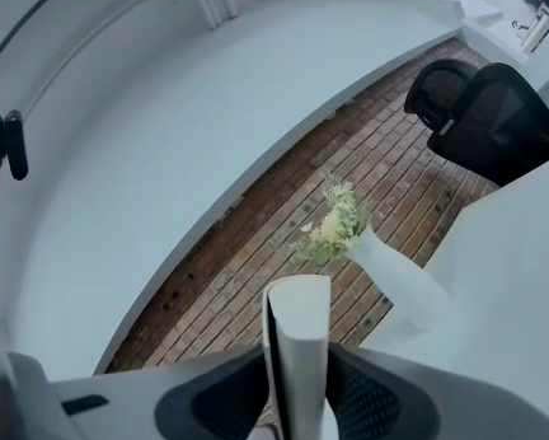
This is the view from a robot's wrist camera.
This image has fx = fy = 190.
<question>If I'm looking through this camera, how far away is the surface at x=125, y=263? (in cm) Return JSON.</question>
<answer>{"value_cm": 71.8}</answer>
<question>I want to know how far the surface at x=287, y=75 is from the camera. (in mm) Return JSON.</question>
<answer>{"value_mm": 867}</answer>
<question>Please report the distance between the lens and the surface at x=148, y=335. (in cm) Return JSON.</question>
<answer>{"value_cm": 75.1}</answer>
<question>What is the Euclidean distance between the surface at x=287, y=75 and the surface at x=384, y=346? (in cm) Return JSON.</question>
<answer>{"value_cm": 116.4}</answer>
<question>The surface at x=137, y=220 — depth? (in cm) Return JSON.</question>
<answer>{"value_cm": 76.2}</answer>
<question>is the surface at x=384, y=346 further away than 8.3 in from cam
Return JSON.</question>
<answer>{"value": true}</answer>
